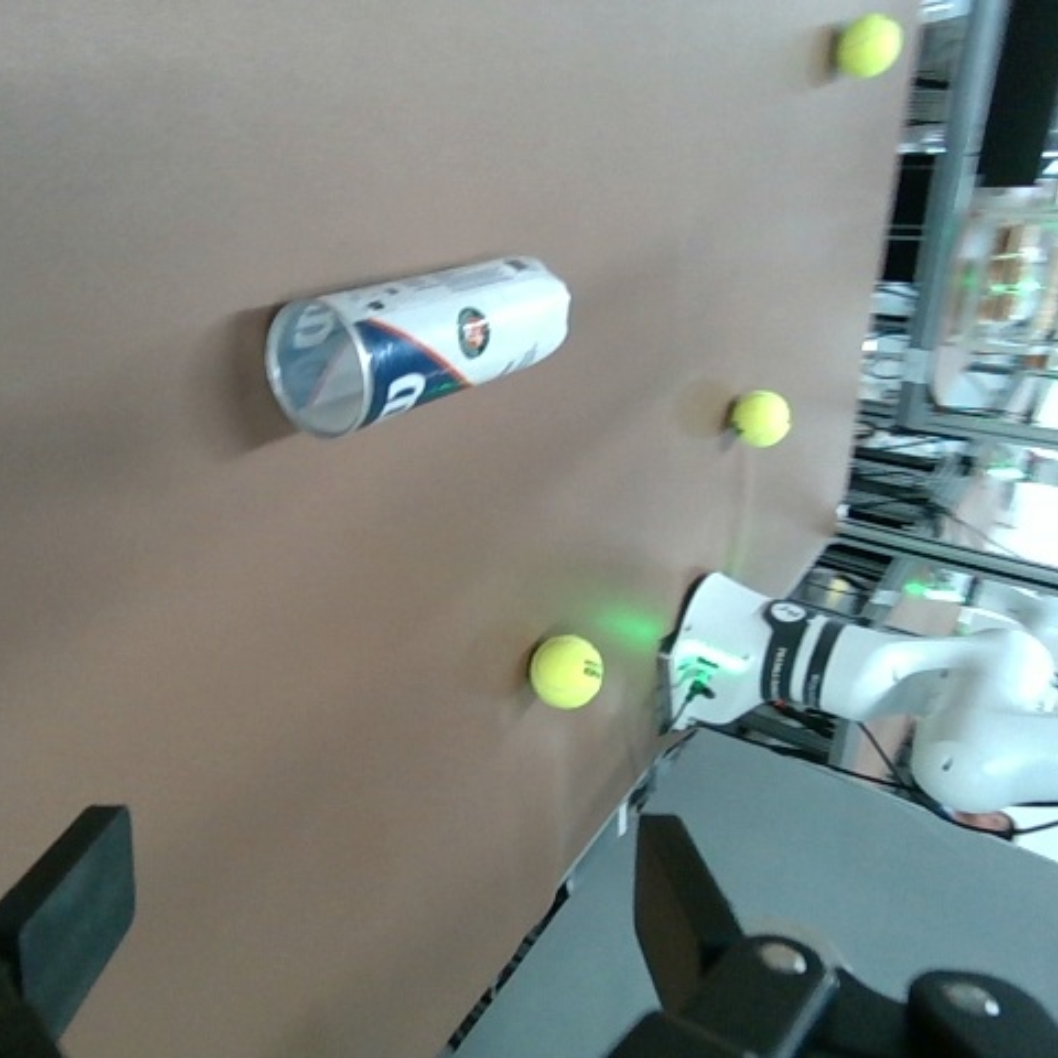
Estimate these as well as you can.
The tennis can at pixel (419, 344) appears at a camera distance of 47 cm.
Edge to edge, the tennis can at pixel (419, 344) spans 7 cm.
